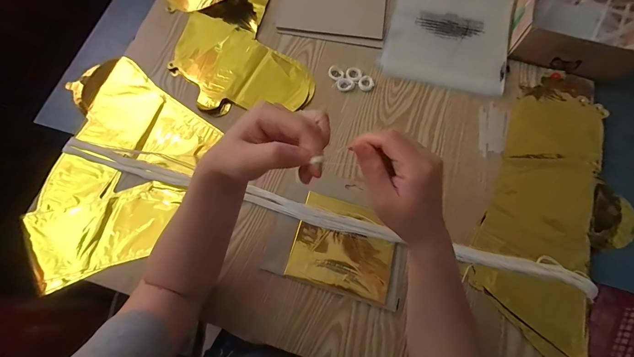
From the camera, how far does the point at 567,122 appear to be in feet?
1.70

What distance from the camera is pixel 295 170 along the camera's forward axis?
480 mm

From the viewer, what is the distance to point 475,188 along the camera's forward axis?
0.47m

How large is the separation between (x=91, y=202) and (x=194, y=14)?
0.37m

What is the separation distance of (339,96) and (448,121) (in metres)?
0.18

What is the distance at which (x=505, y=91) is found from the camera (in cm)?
52.8

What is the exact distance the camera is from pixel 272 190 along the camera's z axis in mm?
482

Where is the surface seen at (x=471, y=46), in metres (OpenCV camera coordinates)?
(0.276, -0.235, 0.559)

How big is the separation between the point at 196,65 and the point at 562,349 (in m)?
0.69

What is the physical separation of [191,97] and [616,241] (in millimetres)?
702

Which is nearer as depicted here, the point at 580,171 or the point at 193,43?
the point at 580,171

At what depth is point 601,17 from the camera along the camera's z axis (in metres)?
0.53

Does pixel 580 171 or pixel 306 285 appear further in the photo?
pixel 580 171

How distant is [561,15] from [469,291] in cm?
49.2

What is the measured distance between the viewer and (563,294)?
41.8cm

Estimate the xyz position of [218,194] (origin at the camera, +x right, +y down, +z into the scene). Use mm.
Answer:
(-89, 15, 285)

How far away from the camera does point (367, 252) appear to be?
44.3 centimetres

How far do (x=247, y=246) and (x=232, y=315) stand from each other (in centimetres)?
9.2

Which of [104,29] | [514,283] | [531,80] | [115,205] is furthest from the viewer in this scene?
[104,29]

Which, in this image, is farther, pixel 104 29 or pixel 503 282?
pixel 104 29

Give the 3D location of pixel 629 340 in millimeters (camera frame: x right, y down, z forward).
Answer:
(740, 384, 743)

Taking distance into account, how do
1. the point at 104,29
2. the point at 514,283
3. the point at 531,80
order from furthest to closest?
the point at 104,29 → the point at 531,80 → the point at 514,283

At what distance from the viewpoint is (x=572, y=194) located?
1.585 feet
